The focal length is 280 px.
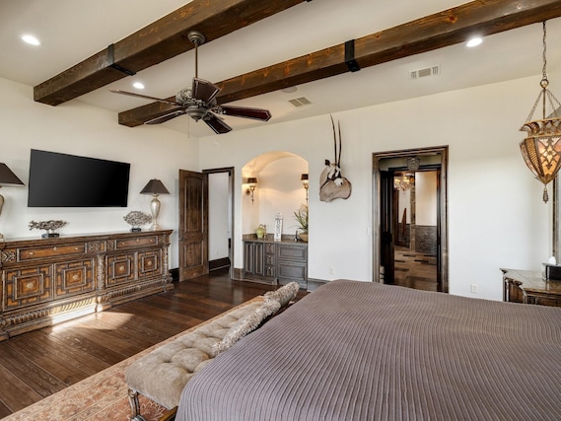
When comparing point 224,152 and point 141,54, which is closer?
point 141,54

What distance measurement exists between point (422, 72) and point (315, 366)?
3503 mm

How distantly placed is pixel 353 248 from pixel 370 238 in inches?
13.1

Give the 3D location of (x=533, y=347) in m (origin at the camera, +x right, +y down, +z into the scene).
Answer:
(1.21, 0.65, 1.34)

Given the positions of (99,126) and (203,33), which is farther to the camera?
(99,126)

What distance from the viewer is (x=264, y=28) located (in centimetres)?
252

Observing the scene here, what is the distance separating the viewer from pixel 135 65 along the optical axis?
280cm

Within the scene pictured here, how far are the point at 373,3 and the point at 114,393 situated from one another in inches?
144

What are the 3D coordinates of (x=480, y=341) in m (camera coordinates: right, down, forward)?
(1.00, 0.66, 1.40)

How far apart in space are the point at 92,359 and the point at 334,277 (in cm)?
343

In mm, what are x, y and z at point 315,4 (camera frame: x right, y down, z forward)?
(275, -1642, 2223)

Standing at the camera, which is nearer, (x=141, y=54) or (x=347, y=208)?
(x=141, y=54)

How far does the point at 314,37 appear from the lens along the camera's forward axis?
2.69 m

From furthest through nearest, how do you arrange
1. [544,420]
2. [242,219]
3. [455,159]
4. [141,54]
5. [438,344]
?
[242,219]
[455,159]
[141,54]
[438,344]
[544,420]

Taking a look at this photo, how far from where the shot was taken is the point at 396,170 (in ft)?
16.2

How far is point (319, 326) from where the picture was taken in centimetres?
161

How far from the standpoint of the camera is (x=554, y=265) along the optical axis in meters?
2.63

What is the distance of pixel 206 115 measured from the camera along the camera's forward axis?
103 inches

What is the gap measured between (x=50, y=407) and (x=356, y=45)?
391 centimetres

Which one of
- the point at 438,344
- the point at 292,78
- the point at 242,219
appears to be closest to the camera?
the point at 438,344

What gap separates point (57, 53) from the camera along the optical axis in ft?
9.69

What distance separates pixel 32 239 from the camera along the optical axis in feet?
11.3

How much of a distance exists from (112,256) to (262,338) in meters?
3.70
